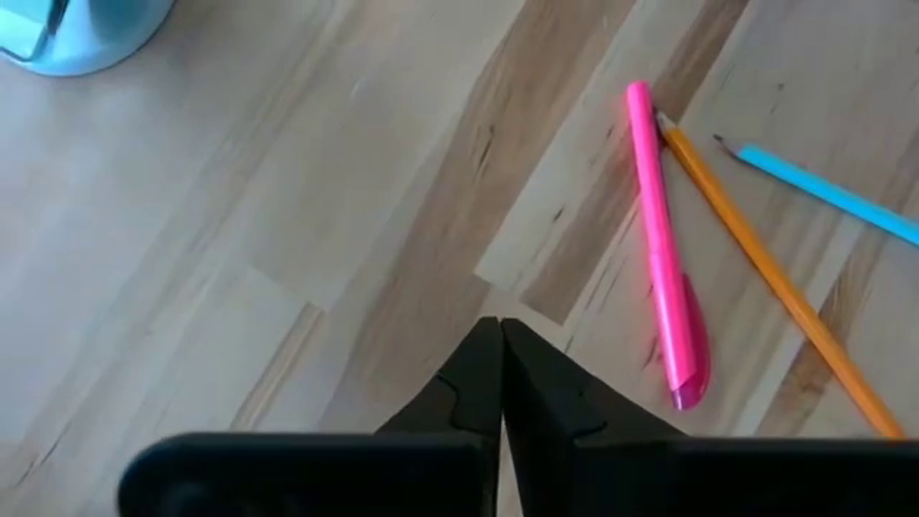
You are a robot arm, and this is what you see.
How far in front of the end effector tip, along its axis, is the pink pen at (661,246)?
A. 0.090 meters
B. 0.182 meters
A
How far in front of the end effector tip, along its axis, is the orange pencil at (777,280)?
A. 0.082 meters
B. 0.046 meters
A
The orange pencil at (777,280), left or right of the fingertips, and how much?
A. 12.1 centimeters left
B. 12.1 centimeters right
B
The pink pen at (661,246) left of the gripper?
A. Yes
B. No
B
